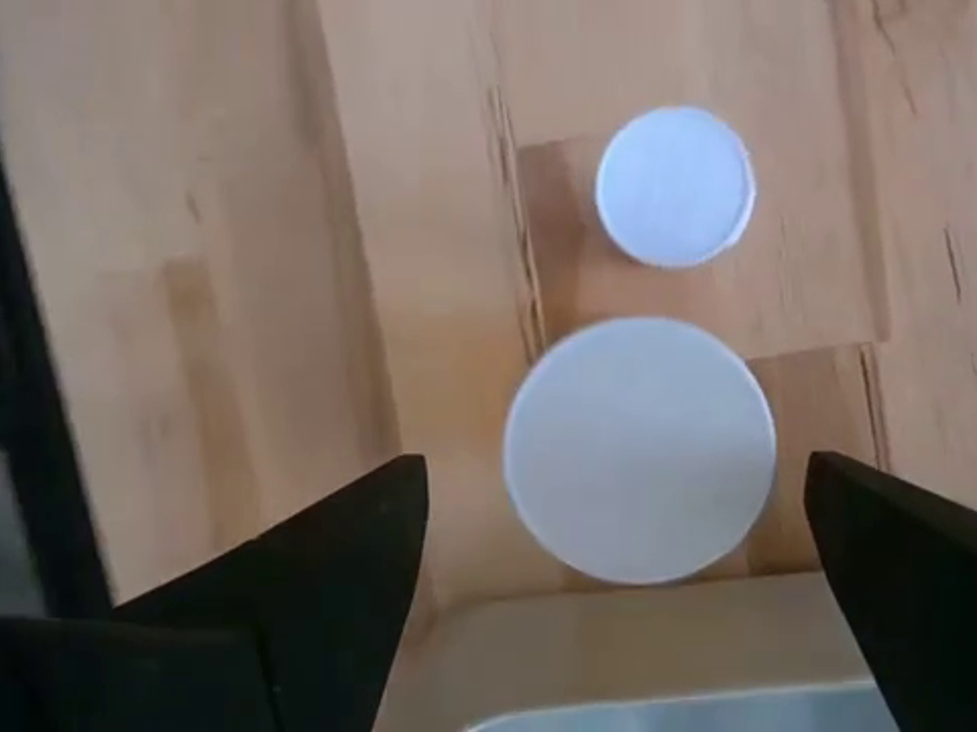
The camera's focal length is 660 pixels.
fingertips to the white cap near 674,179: 5 centimeters
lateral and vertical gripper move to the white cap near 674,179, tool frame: 1 centimeter right, 5 centimeters up
